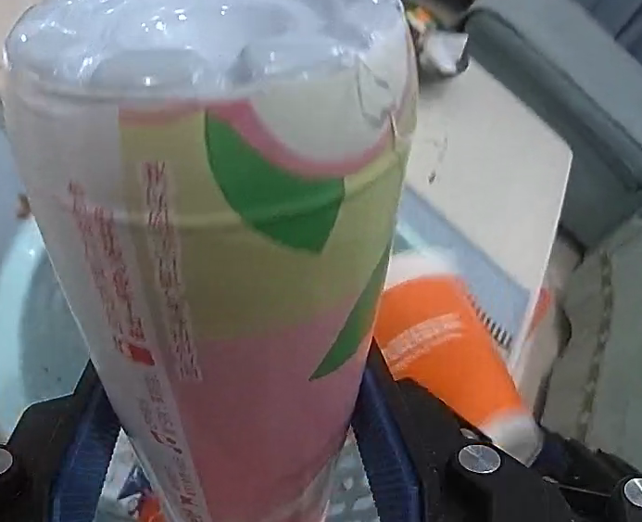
Q1. I want the one farther from the camera, pixel x=180, y=472 or pixel x=546, y=90. Answer in a sentence.
A1. Pixel x=546, y=90 lies farther out.

Q2. Is pixel x=435, y=109 farther from the camera than pixel x=149, y=406, or is it the other way around? Answer in a sentence.
A2. That would be pixel x=435, y=109.

Q3. Estimate depth: pixel x=232, y=474. Tell me briefly.
A3. Roughly 9.9 cm.

Q4. distance between pixel x=435, y=109 and pixel x=232, y=474? Tell me briefly.
A4. approx 95.1 cm

Q5. Which one is closer up, pixel x=161, y=370 or pixel x=614, y=120? Answer in a sentence.
A5. I'd say pixel x=161, y=370.

Q6. Distance, pixel x=149, y=406 to pixel x=546, y=90? Tell me briefly.
A6. About 155.3 cm.

